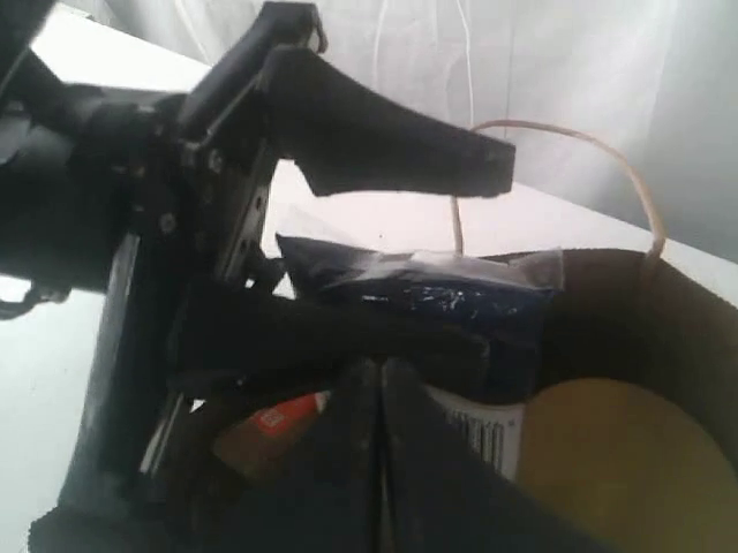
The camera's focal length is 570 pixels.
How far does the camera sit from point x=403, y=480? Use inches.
Point x=403, y=480 sits about 2.9in away.
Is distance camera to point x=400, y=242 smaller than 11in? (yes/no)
no
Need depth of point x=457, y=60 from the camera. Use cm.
Roughly 68.4cm.
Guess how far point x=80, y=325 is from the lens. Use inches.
Point x=80, y=325 sits about 21.6in away.
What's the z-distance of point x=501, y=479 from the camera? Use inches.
3.0in from the camera.
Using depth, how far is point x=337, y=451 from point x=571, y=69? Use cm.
The distance is about 58.7cm.
